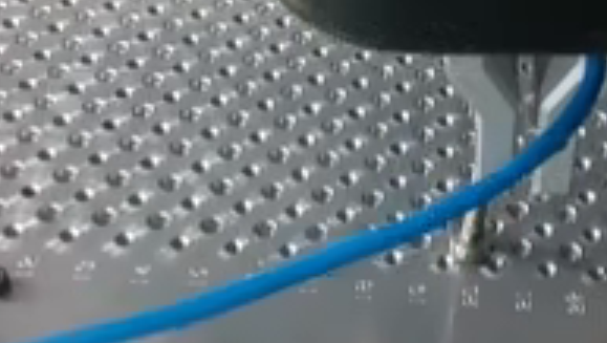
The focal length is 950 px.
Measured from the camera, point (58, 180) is sixteen inches away.
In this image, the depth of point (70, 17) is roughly eighteen inches.
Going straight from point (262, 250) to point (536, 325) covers four inches.
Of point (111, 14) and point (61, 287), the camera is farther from point (111, 14).
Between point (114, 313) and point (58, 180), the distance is three inches.
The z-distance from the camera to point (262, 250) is fourteen inches.
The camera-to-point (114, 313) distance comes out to fourteen inches.
